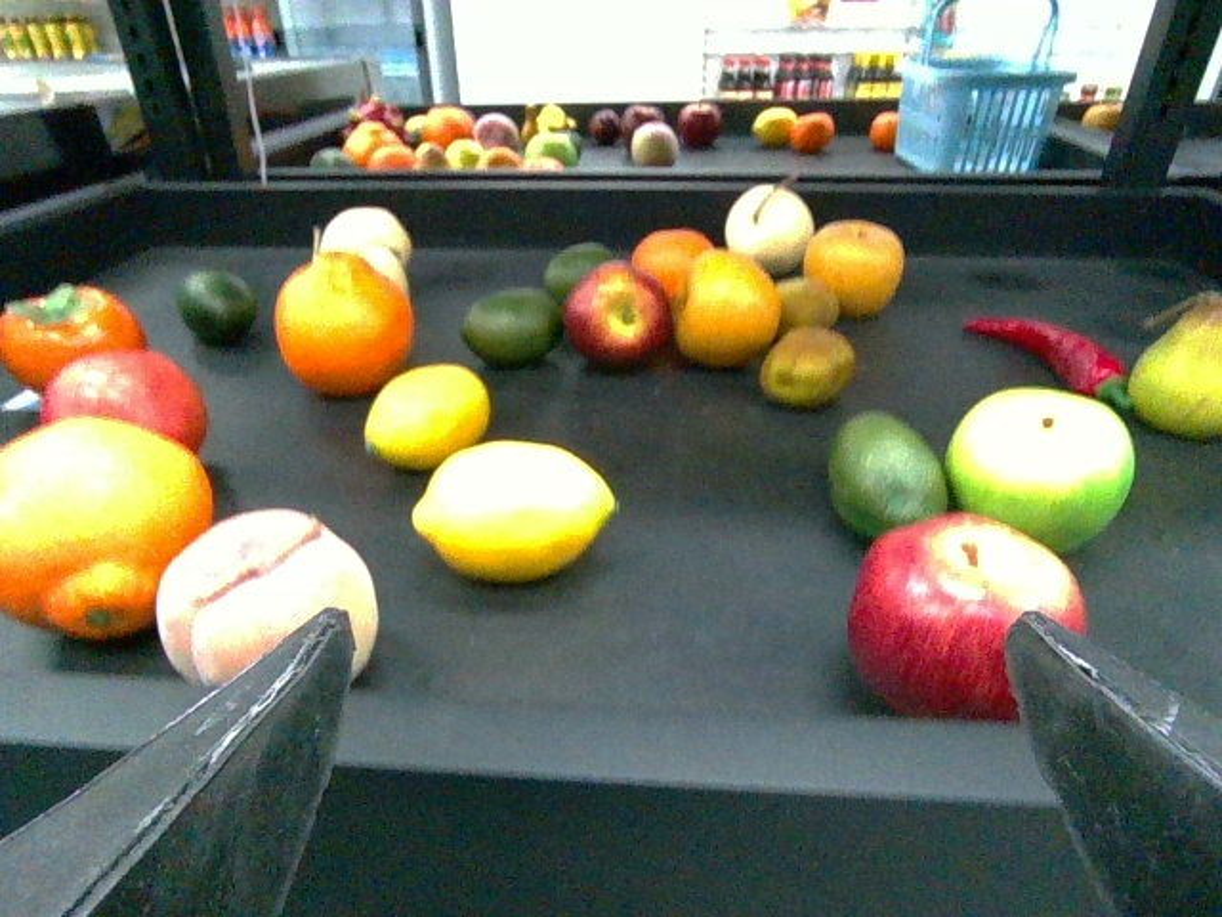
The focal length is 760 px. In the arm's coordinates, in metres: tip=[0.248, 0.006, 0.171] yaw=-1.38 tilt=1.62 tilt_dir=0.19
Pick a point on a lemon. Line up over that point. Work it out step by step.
Lemon: at (512, 509)
Where the gripper would land: below the picture
Error right in the picture ≈ -0.057 m
Error up in the picture ≈ 0.227 m
Picture right, in the arm's axes = (cos(yaw), sin(yaw)) = (cos(-1.38), sin(-1.38)) = (0.190, -0.982)
Picture up, in the arm's axes = (-sin(yaw), cos(yaw)) = (0.982, 0.190)
Move = error right * picture right + error up * picture up = -0.057 * (0.190, -0.982) + 0.227 * (0.982, 0.190) = (0.212, 0.099) m
New position = tip + move = (0.248, 0.006) + (0.212, 0.099) = (0.460, 0.105) m
Distance to move = sqrt(0.212^2 + 0.099^2) = 0.234 m
Lined up already (within 0.02 m)? 0.234 >= 0.02, so no
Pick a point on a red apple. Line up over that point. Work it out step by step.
Red apple: at (965, 612)
Where the gripper would land: below the picture
Error right in the picture ≈ 0.107 m
Error up in the picture ≈ 0.123 m
Picture right, in the arm's axes = (cos(yaw), sin(yaw)) = (cos(-1.38), sin(-1.38)) = (0.190, -0.982)
Picture up, in the arm's axes = (-sin(yaw), cos(yaw)) = (0.982, 0.190)
Move = error right * picture right + error up * picture up = 0.107 * (0.190, -0.982) + 0.123 * (0.982, 0.190) = (0.141, -0.082) m
New position = tip + move = (0.248, 0.006) + (0.141, -0.082) = (0.389, -0.076) m
Distance to move = sqrt(0.141^2 + (-0.082)^2) = 0.163 m
Lined up already (within 0.02 m)? 0.163 >= 0.02, so no
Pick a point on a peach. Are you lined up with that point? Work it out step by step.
Peach: at (264, 595)
Where the gripper would land: below the picture
Error right in the picture ≈ -0.135 m
Error up in the picture ≈ 0.139 m
Picture right, in the arm's axes = (cos(yaw), sin(yaw)) = (cos(-1.38), sin(-1.38)) = (0.190, -0.982)
Picture up, in the arm's axes = (-sin(yaw), cos(yaw)) = (0.982, 0.190)
Move = error right * picture right + error up * picture up = -0.135 * (0.190, -0.982) + 0.139 * (0.982, 0.190) = (0.111, 0.159) m
New position = tip + move = (0.248, 0.006) + (0.111, 0.159) = (0.359, 0.165) m
Distance to move = sqrt(0.111^2 + 0.159^2) = 0.194 m
Lined up (within 0.02 m)? 0.194 >= 0.02, so no
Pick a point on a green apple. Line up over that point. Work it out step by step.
Green apple: at (1041, 465)
Where the gripper would land: below the picture
Error right in the picture ≈ 0.195 m
Error up in the picture ≈ 0.243 m
Picture right, in the arm's axes = (cos(yaw), sin(yaw)) = (cos(-1.38), sin(-1.38)) = (0.190, -0.982)
Picture up, in the arm's axes = (-sin(yaw), cos(yaw)) = (0.982, 0.190)
Move = error right * picture right + error up * picture up = 0.195 * (0.190, -0.982) + 0.243 * (0.982, 0.190) = (0.276, -0.145) m
New position = tip + move = (0.248, 0.006) + (0.276, -0.145) = (0.524, -0.139) m
Distance to move = sqrt(0.276^2 + (-0.145)^2) = 0.312 m
Lined up already (within 0.02 m)? 0.312 >= 0.02, so no
